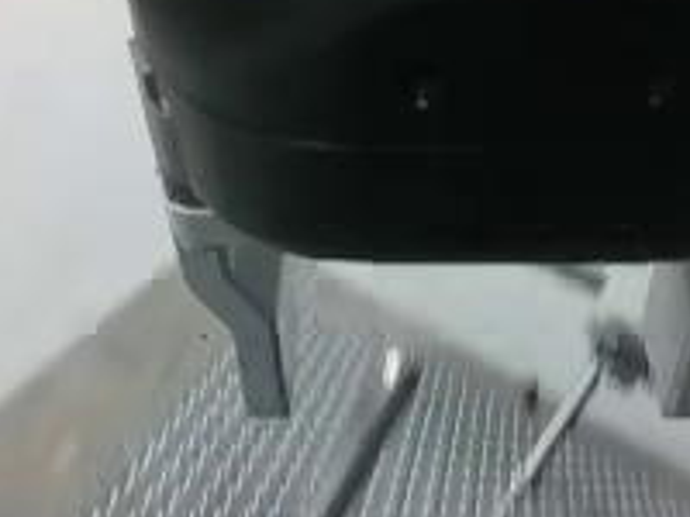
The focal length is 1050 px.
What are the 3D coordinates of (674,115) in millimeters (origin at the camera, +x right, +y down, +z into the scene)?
(26, -11, 83)

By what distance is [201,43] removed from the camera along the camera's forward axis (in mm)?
84

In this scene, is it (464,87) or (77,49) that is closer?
(464,87)

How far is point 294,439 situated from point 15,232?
854mm

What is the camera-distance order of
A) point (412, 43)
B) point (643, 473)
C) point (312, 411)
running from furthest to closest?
point (643, 473) → point (312, 411) → point (412, 43)

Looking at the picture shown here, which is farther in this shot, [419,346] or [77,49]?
[77,49]

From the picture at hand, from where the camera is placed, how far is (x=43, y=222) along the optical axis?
1286mm

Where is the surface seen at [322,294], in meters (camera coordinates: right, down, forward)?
(-0.016, 0.025, 0.731)

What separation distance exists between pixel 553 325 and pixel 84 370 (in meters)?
0.795

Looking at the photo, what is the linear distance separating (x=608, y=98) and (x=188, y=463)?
1.364 feet

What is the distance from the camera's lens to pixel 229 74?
0.084 meters

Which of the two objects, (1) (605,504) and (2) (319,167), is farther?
(1) (605,504)

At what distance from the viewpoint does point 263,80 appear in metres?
0.084

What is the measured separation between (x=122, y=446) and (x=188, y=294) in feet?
0.580

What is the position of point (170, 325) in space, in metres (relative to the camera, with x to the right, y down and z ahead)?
(-0.096, 0.037, 0.584)

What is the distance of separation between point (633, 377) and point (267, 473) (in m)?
0.197

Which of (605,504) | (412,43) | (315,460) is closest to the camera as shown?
(412,43)

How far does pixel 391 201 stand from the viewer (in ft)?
0.298

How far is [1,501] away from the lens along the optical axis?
15.57 inches

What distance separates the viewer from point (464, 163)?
8.7 centimetres

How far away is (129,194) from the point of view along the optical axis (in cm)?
125.5

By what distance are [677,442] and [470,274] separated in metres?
0.319

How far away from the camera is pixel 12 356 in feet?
4.392
